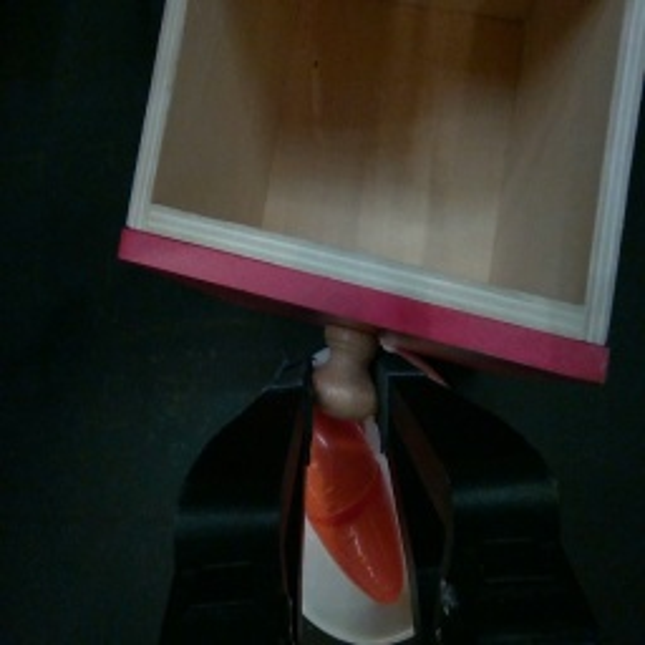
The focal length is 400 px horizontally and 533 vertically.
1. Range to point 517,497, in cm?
~7.2 cm
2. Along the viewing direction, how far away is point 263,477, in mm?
~76 mm
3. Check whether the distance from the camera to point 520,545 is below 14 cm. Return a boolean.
true
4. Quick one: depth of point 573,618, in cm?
~6.3 cm
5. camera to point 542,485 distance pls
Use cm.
~7.3 cm
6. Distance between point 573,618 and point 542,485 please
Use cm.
~1.6 cm
